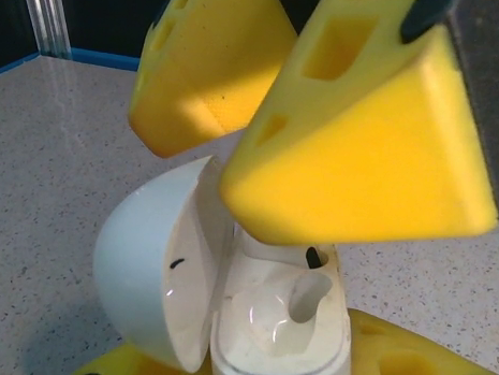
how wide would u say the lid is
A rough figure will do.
0.02 meters.
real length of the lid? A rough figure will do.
0.03 meters.
